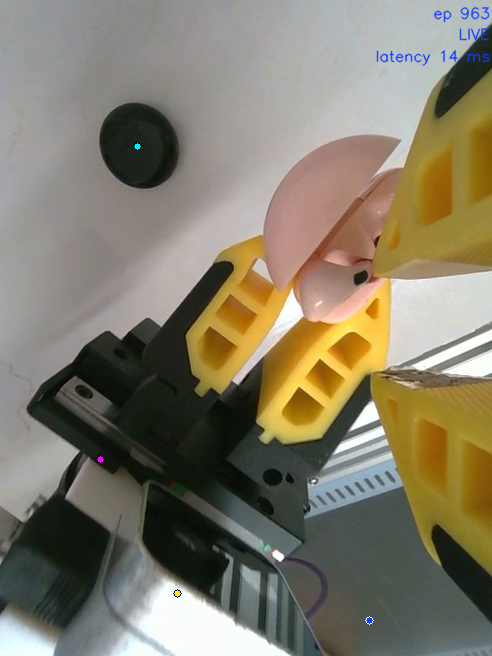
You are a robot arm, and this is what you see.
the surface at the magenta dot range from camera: 11.5 centimetres
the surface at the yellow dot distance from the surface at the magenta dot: 5.4 centimetres
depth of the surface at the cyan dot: 24.4 centimetres
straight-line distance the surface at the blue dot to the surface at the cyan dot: 62.3 centimetres
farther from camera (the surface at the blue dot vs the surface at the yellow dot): the surface at the blue dot
